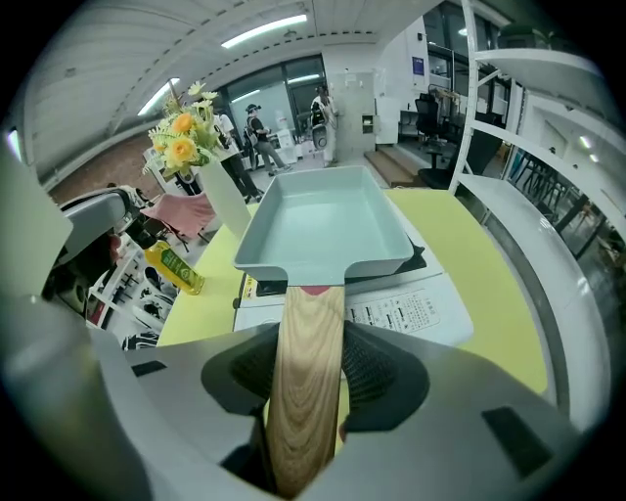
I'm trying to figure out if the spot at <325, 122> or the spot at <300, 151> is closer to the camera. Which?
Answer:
spot at <325, 122>
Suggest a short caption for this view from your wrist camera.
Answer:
A gripper holds a pale rectangular pan by its wooden handle over a yellow table.
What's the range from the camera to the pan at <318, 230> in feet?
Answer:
0.5
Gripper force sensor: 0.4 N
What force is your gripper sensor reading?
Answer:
It reads 0.4 N.
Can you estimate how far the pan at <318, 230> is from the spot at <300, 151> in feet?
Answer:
13.2
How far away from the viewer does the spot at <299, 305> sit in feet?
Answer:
0.3
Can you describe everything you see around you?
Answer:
My gripper is holding the wooden handle of a pale blue-green rectangular pan above a white appliance on a yellow table. A white vase of yellow and orange flowers and a yellow bottle are on the left, and white shelves are on the right. In the background, people are standing in a large indoor space with ceiling lights.
